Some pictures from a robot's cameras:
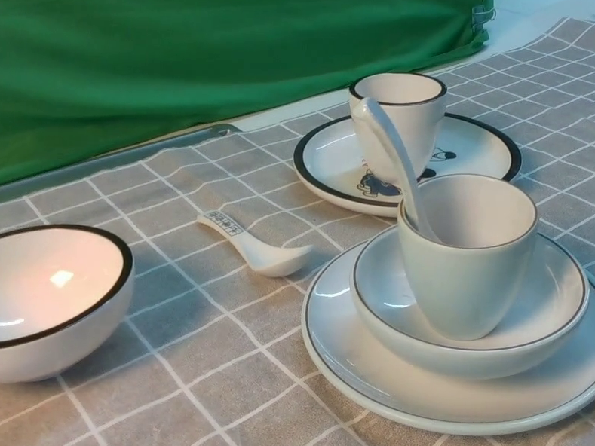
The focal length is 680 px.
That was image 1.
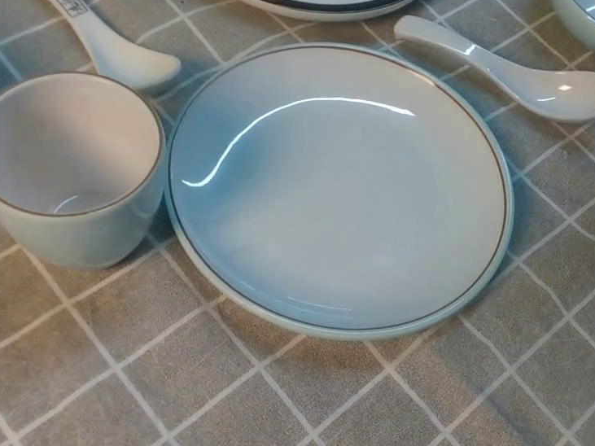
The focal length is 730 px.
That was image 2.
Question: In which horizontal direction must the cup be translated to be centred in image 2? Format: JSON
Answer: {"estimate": "right"}

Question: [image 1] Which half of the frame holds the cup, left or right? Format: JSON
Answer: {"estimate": "right"}

